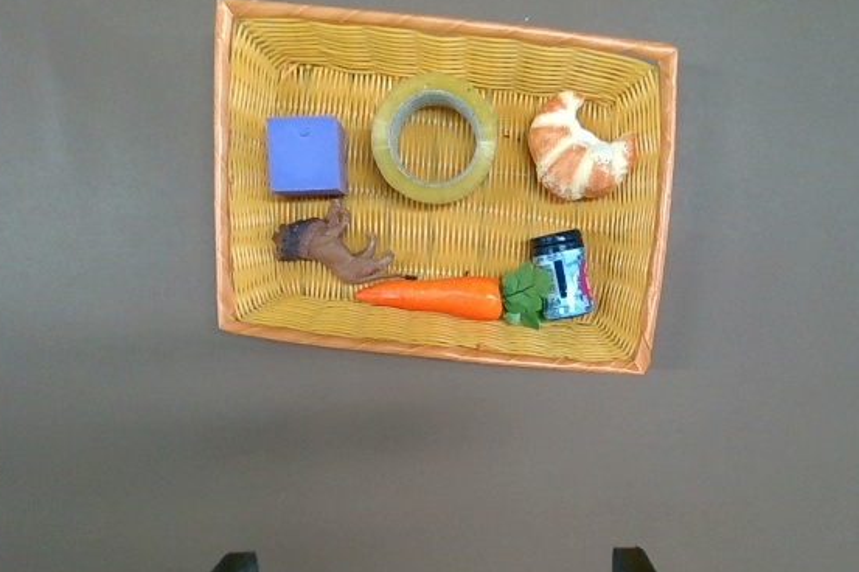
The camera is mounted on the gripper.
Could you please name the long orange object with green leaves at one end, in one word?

Carrot

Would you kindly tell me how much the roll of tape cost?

I'm sorry, but the photo can't show how much the tape cost.

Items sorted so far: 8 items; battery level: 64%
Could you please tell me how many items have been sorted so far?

So far, 8 items have been sorted.

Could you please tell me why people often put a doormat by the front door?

People use a doormat to wipe dirt and moisture off their shoes before going inside.

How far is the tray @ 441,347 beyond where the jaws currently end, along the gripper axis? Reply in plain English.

The along-axis distance from the fingertips to the tray @ 441,347 works out to 385 millimeters.

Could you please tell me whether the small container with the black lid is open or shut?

Shut

